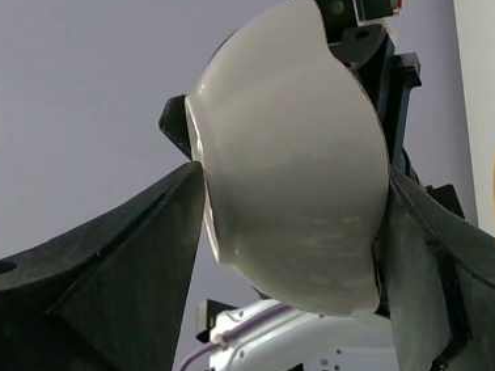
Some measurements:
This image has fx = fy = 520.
(1) How wide should I open the fingers to get around the white bowl at 288,143?
Solution: 4.7cm
(2) What would the white bowl at 288,143 measure tip to tip?
Solution: 8.6cm
